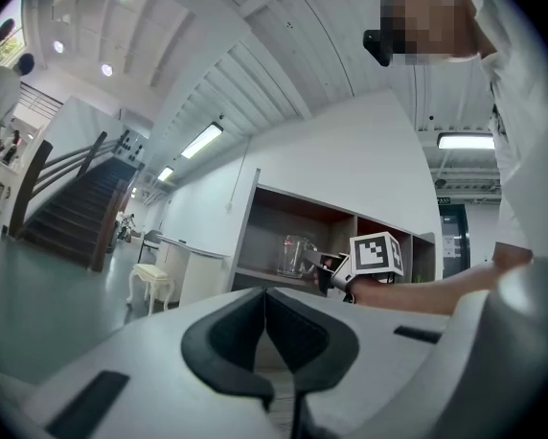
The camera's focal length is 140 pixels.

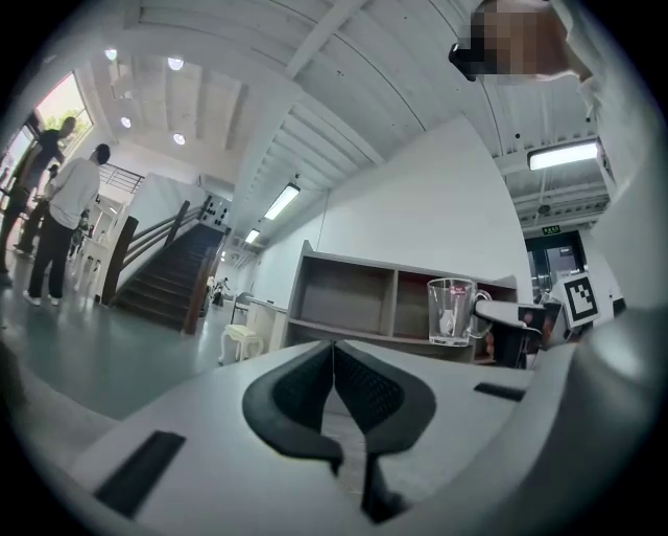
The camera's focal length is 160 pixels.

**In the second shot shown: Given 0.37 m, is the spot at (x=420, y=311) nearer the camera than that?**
No.

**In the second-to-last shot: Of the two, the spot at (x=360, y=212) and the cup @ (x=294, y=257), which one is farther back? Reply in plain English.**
In terms of distance to the camera, between the spot at (x=360, y=212) and the cup @ (x=294, y=257) the larger belongs to the spot at (x=360, y=212).

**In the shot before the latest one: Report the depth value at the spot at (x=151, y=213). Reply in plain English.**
The spot at (x=151, y=213) lies at roughly 3.822 m from the camera.

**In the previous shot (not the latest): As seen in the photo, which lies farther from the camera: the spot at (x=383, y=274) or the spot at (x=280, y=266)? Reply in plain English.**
For the spot at (x=383, y=274) versus the spot at (x=280, y=266), the deeper object is the spot at (x=280, y=266).

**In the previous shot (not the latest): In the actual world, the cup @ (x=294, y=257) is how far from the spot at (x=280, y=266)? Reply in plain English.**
A straight line from the cup @ (x=294, y=257) to the spot at (x=280, y=266) would be 0.051 m long.

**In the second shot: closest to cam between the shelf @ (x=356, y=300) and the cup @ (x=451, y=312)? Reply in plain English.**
From the camera's viewpoint, the closer of the shelf @ (x=356, y=300) and the cup @ (x=451, y=312) is the cup.

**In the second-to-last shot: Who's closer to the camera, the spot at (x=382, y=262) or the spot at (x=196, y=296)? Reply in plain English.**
Between the spot at (x=382, y=262) and the spot at (x=196, y=296), the one closer to the camera is the spot at (x=382, y=262).

